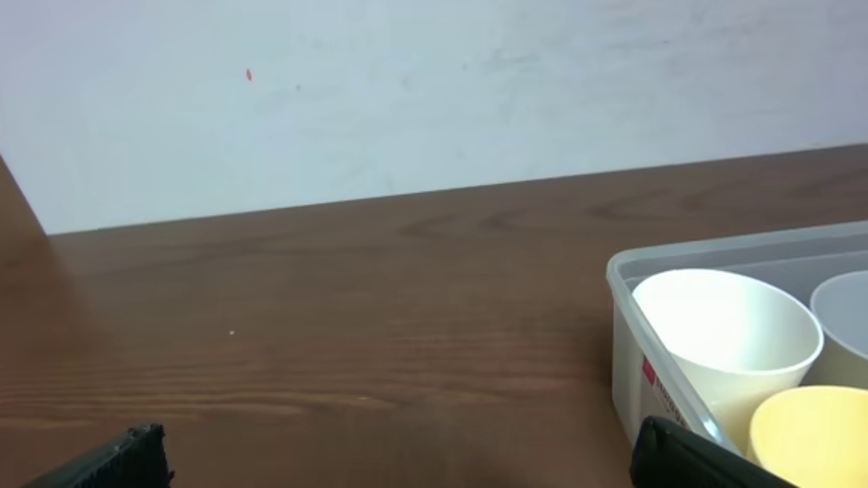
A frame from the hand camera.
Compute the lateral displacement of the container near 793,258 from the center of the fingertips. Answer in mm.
216 mm right or so.

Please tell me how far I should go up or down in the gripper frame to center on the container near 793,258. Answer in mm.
It's 35 mm down in the gripper's frame.

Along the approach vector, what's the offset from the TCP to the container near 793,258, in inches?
6.5 in ahead.

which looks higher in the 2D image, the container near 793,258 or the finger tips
In the 2D image, the container near 793,258 appears higher than the finger tips.

